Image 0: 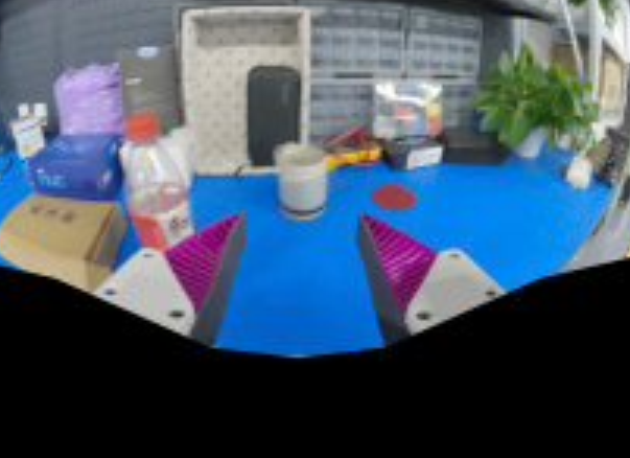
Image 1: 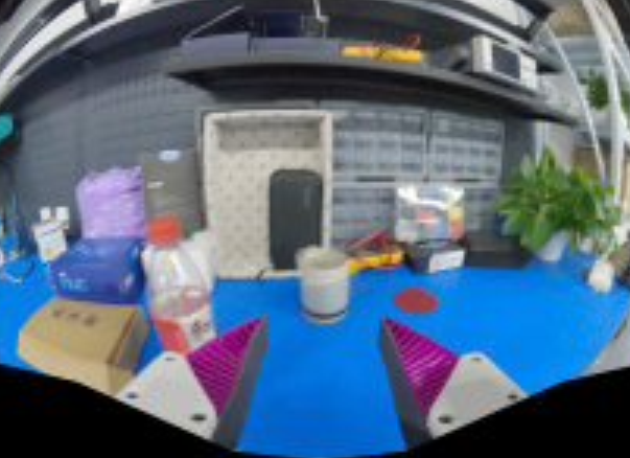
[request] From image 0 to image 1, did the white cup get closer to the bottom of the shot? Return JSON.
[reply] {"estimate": "yes"}
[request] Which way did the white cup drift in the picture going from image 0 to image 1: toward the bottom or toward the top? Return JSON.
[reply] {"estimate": "toward the bottom"}
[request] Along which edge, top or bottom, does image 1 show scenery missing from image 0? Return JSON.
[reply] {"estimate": "top"}
